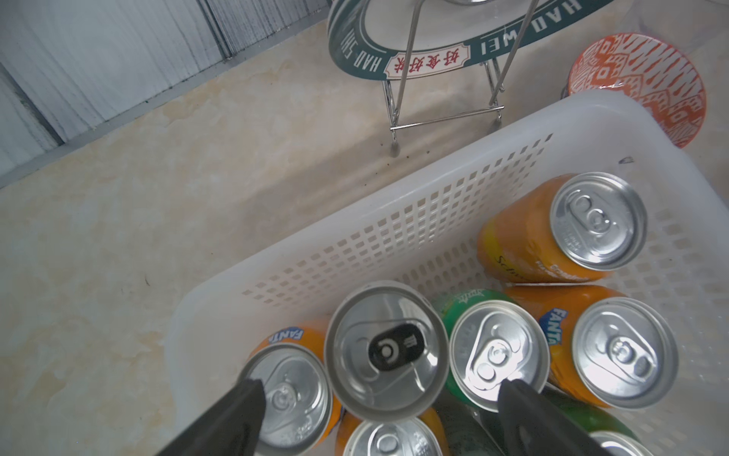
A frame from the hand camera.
[INFO] the silver can near [387, 350] camera range: 11.0 cm
[INFO] viewer distance to the point at [182, 148]: 29.1 cm
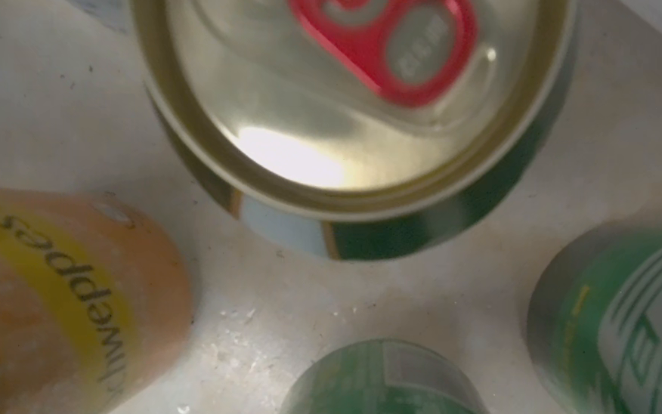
[INFO] the gold-topped green can near [352, 23] camera range: 6.5 cm
[INFO] viewer distance to the point at [608, 193]: 16.4 cm
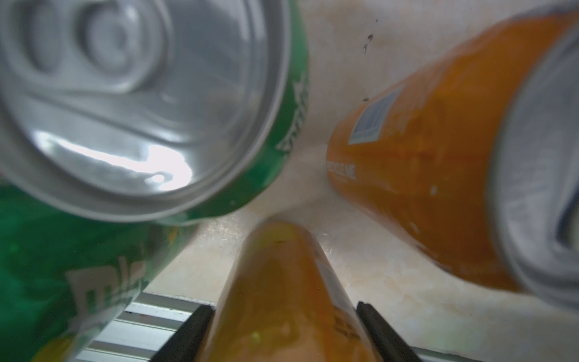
[INFO] the point at [468, 32] camera range: 13.3 cm
[INFO] viewer distance to the point at [453, 36]: 13.4 cm
